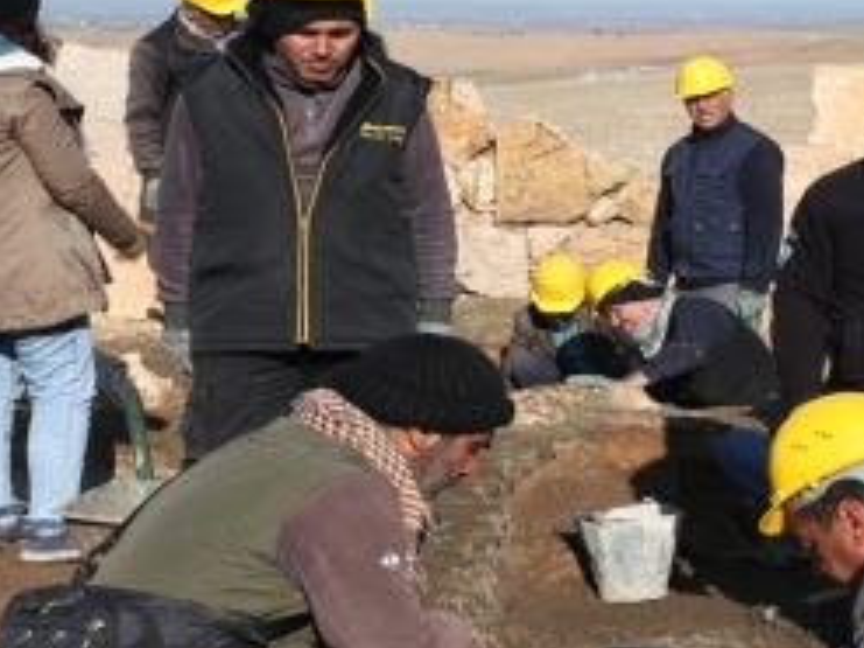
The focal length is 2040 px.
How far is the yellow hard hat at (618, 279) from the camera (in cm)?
924.2
